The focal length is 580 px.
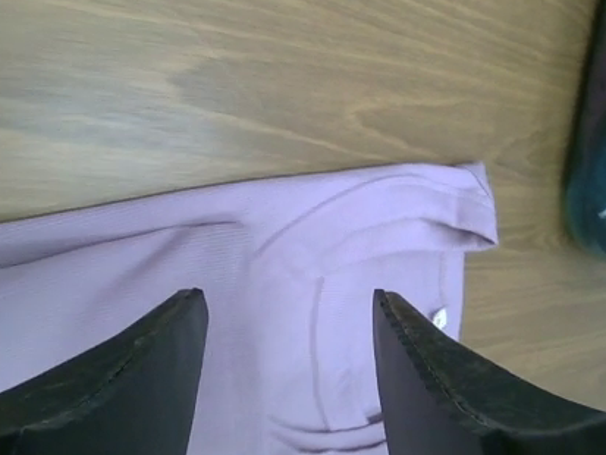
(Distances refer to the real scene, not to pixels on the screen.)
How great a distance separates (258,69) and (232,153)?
4.1 cm

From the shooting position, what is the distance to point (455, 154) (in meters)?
0.365

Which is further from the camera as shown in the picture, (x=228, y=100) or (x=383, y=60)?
(x=383, y=60)

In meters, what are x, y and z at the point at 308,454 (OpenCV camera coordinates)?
(0.003, 0.130, 0.326)

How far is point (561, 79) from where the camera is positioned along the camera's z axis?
430 millimetres

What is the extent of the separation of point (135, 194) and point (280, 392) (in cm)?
13.4

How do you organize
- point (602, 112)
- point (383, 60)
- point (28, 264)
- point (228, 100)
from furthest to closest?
point (602, 112), point (383, 60), point (228, 100), point (28, 264)

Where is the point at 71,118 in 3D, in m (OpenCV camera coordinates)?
(-0.088, -0.042, 0.219)

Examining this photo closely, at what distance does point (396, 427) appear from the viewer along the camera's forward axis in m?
0.107

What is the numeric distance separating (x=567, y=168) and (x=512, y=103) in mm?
98

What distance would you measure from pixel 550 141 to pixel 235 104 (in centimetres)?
28.0

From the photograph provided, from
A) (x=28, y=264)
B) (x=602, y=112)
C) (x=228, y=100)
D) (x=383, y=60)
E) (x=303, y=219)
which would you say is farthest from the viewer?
(x=602, y=112)

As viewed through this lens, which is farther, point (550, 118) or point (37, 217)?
point (550, 118)

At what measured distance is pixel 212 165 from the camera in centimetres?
26.0

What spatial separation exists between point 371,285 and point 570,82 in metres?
0.243

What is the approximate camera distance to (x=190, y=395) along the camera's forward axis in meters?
0.129

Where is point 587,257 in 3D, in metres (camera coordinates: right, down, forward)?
(0.252, 0.027, 0.502)

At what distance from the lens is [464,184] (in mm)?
348

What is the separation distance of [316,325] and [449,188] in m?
0.115

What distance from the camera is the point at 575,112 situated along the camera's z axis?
45.2cm

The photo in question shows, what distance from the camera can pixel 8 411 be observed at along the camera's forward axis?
0.239ft

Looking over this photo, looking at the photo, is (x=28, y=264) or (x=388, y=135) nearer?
(x=28, y=264)

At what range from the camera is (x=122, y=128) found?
0.232 meters
